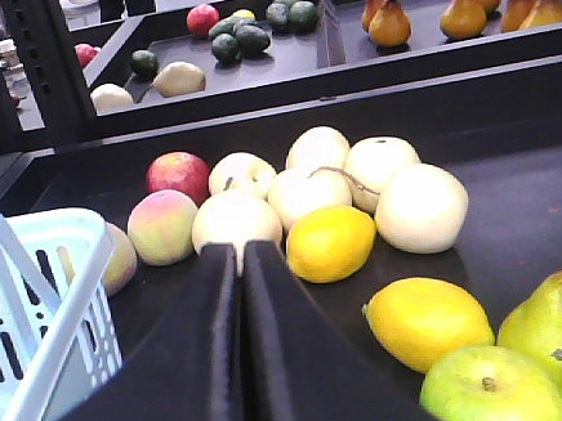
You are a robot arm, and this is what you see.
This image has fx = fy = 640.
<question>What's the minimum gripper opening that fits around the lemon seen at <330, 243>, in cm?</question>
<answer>approximately 7.7 centimetres</answer>
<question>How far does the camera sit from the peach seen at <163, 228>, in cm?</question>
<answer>approximately 63.9 centimetres</answer>
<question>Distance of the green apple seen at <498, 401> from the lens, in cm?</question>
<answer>approximately 34.2 centimetres</answer>
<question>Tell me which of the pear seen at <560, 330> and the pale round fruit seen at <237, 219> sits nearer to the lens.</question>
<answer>the pear</answer>
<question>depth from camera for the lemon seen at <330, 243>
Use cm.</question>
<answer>approximately 55.4 centimetres</answer>
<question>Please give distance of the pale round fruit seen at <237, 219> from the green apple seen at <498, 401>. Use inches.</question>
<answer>approximately 11.3 inches</answer>
